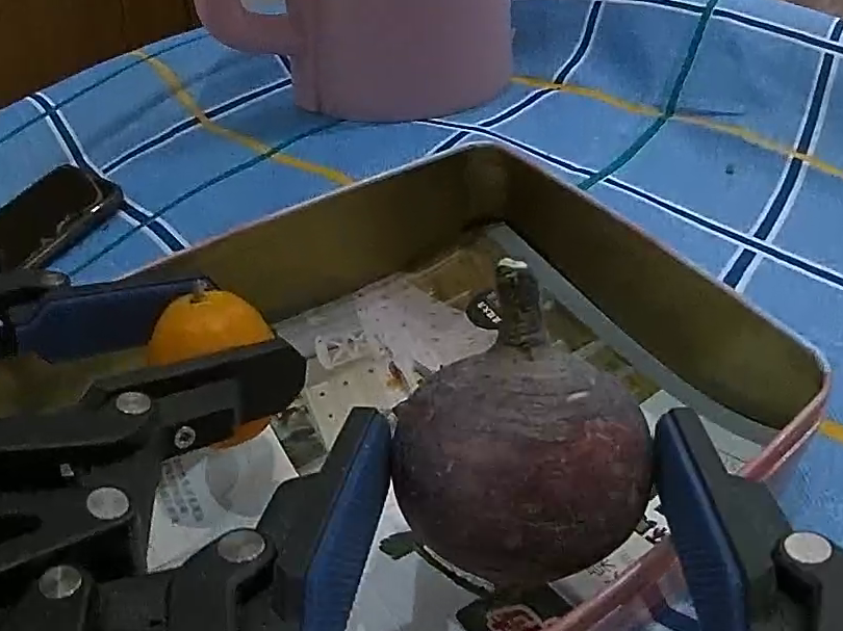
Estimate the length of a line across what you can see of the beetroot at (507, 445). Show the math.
Physical span ≈ 4.4 cm
Edges: (410, 525), (599, 371)
Span in pixels = √((599 − 410)² + (525 − 371)²) = 244 px
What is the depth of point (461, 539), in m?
0.10
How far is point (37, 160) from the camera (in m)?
0.30
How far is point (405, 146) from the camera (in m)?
0.32
